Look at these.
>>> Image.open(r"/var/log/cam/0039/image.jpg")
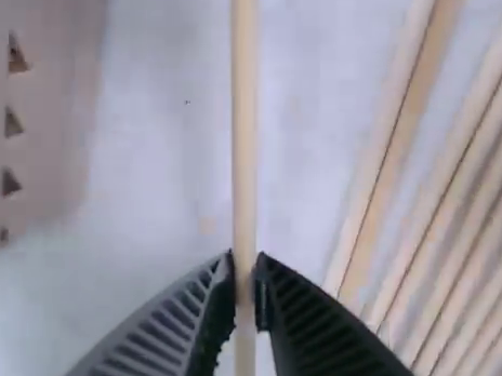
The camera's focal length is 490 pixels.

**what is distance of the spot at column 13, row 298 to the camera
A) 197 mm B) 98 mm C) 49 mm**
A

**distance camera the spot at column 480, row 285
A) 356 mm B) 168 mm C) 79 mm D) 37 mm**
B

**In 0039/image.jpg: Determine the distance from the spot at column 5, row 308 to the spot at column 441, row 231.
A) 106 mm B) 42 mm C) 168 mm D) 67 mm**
C

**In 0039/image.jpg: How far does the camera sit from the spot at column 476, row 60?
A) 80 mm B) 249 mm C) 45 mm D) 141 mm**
D

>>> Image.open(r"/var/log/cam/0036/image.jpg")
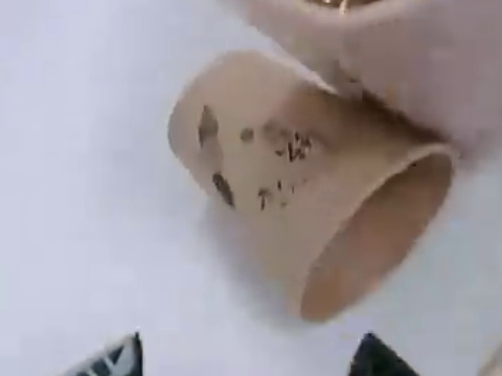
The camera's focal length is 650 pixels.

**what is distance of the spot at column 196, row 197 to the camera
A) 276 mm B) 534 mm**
A

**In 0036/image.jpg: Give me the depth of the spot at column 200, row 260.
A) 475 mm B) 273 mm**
B

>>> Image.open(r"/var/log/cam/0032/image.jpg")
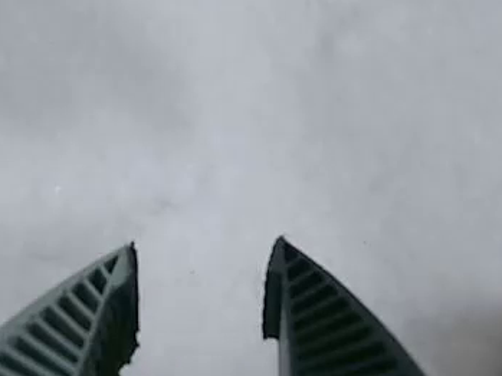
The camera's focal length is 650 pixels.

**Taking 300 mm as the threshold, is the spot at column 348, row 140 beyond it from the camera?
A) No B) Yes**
A

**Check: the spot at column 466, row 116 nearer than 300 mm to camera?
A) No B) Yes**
B

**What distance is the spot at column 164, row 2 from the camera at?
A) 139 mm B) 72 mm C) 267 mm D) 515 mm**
A

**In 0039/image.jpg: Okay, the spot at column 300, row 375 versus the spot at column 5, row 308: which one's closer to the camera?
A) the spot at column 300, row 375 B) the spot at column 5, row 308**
A

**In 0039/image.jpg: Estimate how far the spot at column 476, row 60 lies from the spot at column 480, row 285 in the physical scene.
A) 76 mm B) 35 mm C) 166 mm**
A

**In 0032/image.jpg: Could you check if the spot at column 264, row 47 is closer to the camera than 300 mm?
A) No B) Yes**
B

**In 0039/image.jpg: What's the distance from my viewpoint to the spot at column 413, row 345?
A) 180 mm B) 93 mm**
A

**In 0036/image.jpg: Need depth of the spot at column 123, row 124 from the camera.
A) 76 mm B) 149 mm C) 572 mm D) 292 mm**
D

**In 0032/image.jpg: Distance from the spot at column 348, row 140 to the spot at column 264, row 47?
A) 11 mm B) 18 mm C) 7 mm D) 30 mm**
D

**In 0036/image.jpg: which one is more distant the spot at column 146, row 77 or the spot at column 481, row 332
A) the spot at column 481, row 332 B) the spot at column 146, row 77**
B

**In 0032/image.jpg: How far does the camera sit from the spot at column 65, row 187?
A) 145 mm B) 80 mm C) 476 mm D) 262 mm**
A

